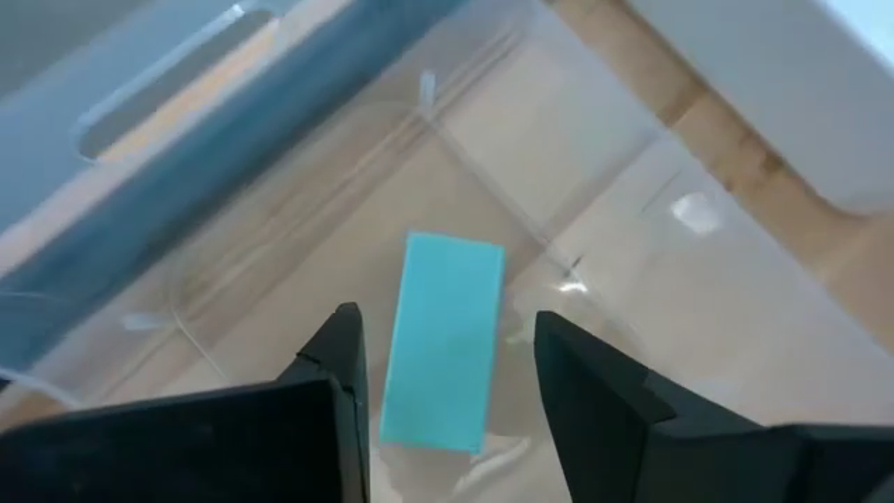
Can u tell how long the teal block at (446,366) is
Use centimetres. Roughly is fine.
Probably 6 centimeters.
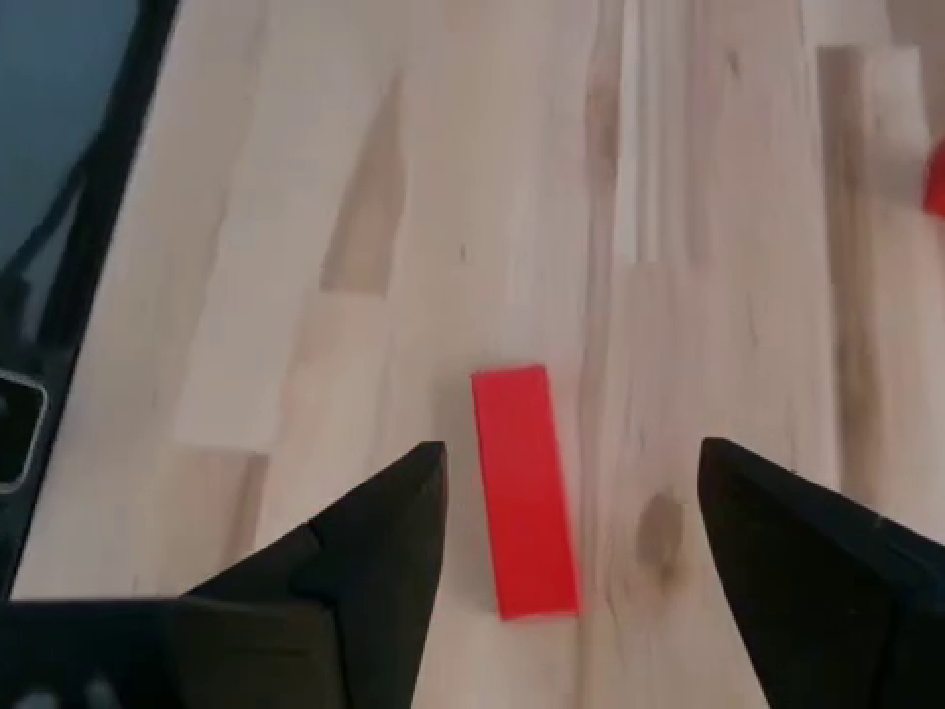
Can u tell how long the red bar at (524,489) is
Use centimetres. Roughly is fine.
Probably 9 centimeters.
